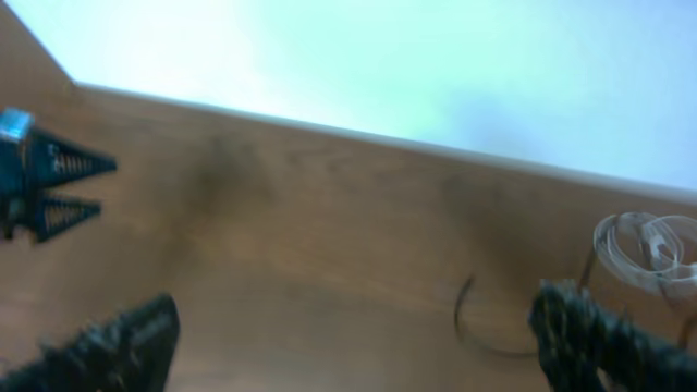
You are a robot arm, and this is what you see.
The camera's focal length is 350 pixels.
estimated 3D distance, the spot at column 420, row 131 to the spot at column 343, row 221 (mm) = 257
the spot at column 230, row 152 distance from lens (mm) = 803
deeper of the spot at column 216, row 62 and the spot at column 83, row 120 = spot at column 83, row 120
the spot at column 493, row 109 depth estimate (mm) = 649
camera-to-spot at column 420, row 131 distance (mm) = 751
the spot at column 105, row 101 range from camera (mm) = 938
